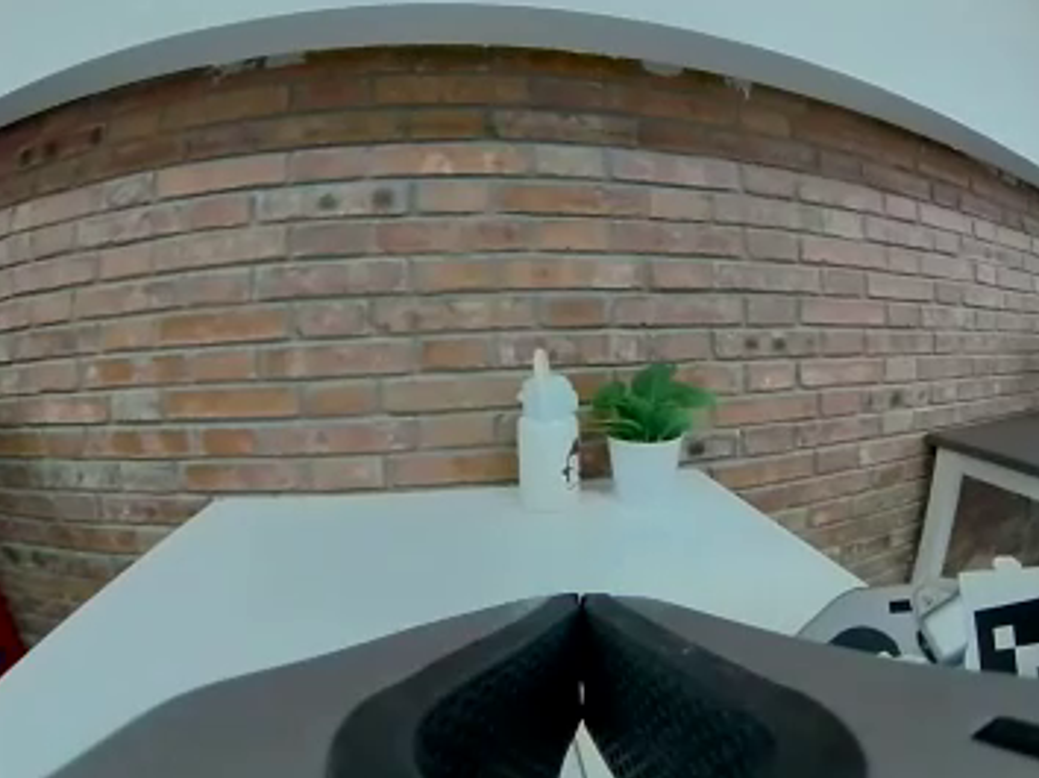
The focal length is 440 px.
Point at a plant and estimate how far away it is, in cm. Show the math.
Location: (650, 412)
Edges: (619, 438), (673, 377)
Span in the image = √((673 - 619)² + (438 - 377)²) = 81 px
True span ≈ 11.5 cm
Distance from the camera = focal length · true span / span in the image = 440 · 11.5 / 81 = 62.5 cm
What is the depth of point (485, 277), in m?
0.660
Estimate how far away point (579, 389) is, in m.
0.712
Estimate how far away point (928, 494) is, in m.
0.939
